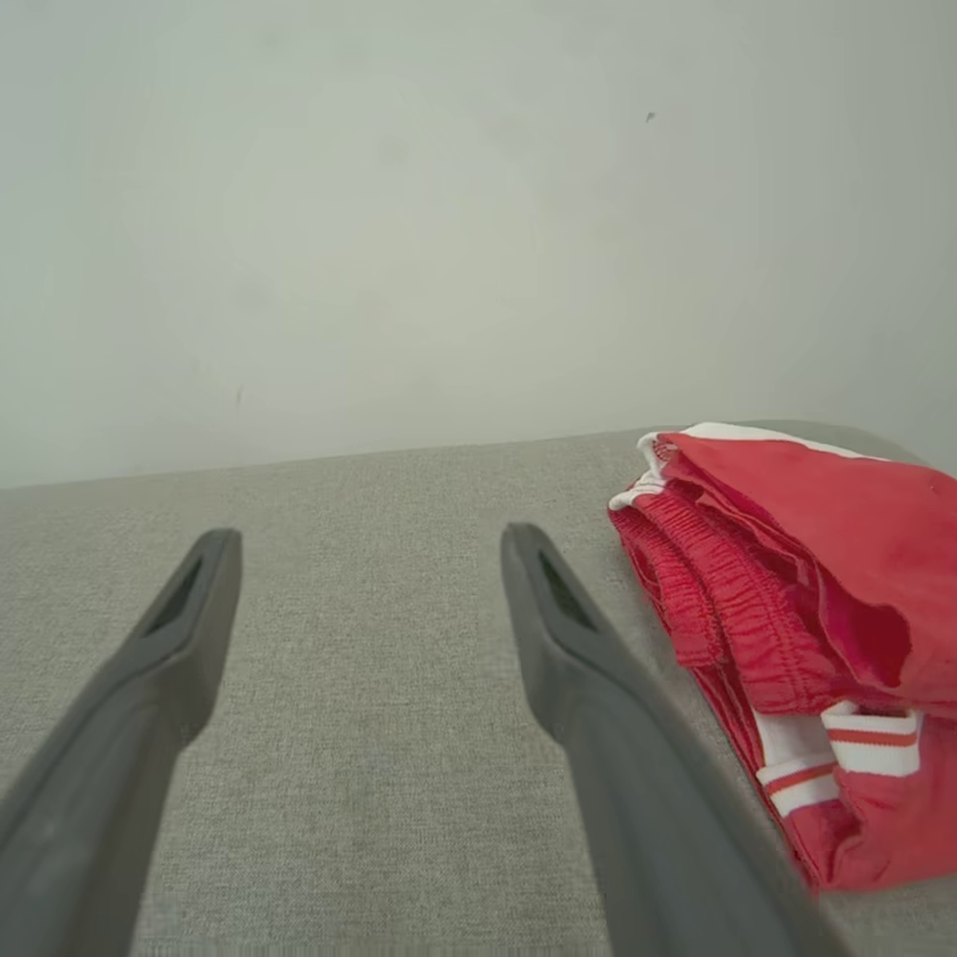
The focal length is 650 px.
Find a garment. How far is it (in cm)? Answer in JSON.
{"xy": [939, 624], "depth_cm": 17.6}
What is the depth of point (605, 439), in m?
0.47
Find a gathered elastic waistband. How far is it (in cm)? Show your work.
Location: (727, 598)
Edge pixels: (673, 638), (779, 577)
Apparent size = √((779 - 673)² + (638 - 577)²) = 122 px
Physical size ≈ 4.0 cm
Depth = focal length · physical size / apparent size = 650 · 4.0 / 122 = 21.3 cm
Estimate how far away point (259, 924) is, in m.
0.19
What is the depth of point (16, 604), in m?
0.34
